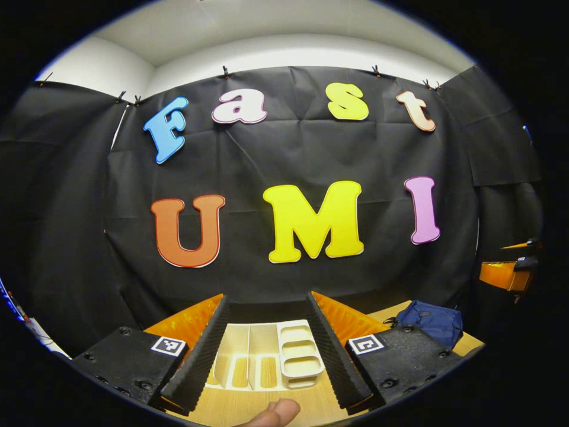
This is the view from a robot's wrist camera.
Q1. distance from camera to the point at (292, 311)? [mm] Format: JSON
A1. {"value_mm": 584}

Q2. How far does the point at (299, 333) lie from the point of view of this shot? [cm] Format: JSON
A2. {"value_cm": 41.1}

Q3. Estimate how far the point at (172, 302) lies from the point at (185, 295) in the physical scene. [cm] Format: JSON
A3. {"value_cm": 9.1}

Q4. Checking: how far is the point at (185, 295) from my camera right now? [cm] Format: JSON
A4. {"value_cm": 56.3}

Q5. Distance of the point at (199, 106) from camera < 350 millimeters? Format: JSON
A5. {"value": false}

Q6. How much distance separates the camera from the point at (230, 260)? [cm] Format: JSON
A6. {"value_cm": 57.9}

